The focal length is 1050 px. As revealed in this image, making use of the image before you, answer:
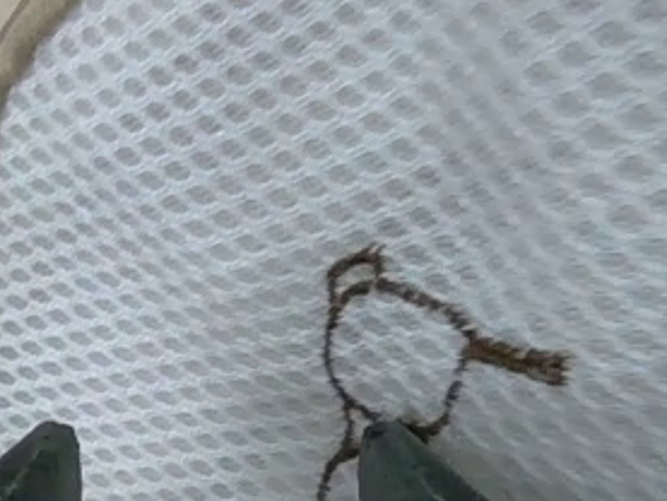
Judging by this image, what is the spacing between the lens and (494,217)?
0.446 feet

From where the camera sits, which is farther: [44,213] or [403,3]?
[44,213]

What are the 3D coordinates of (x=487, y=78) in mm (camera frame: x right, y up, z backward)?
(18, 21, -132)

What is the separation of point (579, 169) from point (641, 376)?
0.03 meters

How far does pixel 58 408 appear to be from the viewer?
0.17 meters

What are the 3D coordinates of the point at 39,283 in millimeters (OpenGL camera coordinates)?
(-49, -5, -170)

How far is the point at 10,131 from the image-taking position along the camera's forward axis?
0.536ft

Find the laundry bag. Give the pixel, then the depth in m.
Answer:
(538,152), 0.129 m

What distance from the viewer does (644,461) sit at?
0.13m

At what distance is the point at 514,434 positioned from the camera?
0.14m

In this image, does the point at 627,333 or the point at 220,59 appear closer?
the point at 627,333

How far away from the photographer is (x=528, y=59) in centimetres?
12.8

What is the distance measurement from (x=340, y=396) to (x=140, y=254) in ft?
0.13

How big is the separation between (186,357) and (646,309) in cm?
7.0

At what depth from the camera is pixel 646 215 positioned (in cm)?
12.4

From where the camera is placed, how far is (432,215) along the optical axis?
0.467 feet

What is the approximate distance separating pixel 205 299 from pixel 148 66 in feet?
0.12

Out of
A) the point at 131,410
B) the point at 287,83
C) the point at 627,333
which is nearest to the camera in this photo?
the point at 627,333
